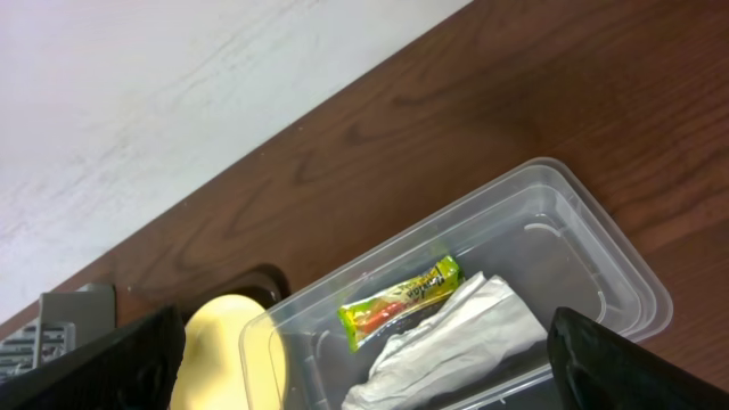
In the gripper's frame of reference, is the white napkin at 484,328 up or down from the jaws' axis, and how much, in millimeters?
Down by 161 mm.
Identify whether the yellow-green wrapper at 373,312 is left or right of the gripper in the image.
Right.
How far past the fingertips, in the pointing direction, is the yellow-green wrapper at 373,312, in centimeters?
21.4 cm.
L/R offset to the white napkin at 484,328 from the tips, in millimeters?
Right by 106 mm.
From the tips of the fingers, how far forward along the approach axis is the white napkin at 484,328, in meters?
0.176 m.
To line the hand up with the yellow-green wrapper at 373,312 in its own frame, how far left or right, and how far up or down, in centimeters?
Right by 1.0 cm and down by 17.7 cm.
